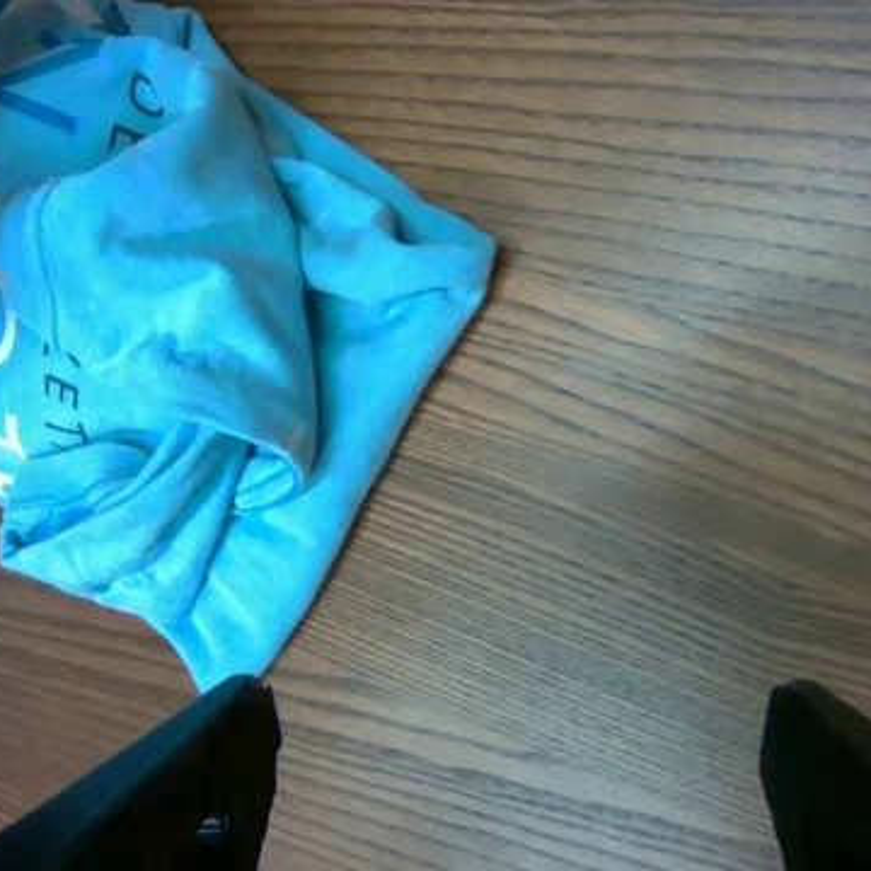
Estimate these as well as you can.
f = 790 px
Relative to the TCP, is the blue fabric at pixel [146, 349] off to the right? No.
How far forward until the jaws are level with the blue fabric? 0.154 metres.
